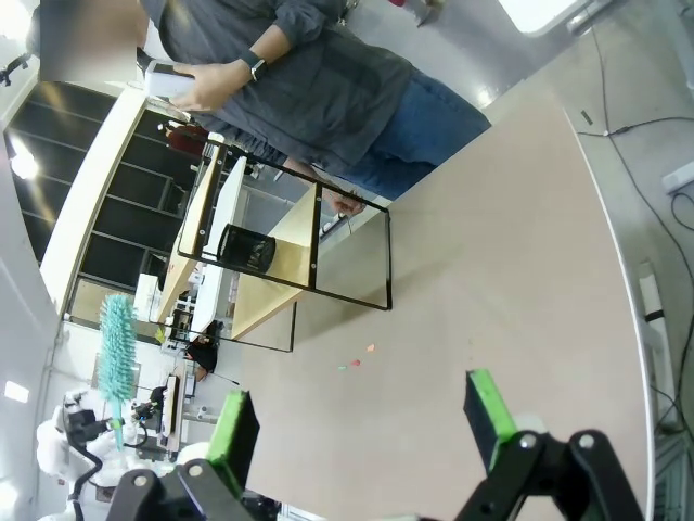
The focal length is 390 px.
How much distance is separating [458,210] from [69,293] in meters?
5.873

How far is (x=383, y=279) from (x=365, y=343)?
0.121m

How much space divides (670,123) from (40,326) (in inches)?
229.45

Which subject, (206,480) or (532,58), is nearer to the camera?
(206,480)

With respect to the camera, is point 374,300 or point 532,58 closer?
point 374,300

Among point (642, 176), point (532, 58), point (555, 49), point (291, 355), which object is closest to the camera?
point (291, 355)

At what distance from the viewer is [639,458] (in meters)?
0.261

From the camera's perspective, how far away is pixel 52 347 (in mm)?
4420

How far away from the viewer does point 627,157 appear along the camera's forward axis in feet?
3.665

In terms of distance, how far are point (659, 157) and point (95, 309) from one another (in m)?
6.229

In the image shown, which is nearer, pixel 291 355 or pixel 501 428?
pixel 501 428

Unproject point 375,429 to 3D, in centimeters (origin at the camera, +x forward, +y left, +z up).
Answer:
(61.3, -4.7, -26.7)

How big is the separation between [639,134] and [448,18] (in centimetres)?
180.0

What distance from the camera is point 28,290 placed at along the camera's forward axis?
3156mm

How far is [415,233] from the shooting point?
65.9 cm

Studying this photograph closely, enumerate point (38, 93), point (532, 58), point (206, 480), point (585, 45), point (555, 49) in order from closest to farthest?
1. point (206, 480)
2. point (585, 45)
3. point (555, 49)
4. point (532, 58)
5. point (38, 93)

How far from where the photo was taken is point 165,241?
18.220ft

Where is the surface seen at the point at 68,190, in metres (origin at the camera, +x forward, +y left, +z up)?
(4.762, 4.208, 1.178)

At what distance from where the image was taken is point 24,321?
3.193 m

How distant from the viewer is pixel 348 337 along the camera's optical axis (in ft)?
2.489

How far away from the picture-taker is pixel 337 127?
30.10 inches

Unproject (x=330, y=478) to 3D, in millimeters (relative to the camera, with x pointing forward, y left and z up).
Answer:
(680, 34, -403)

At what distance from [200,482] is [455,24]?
283.6cm
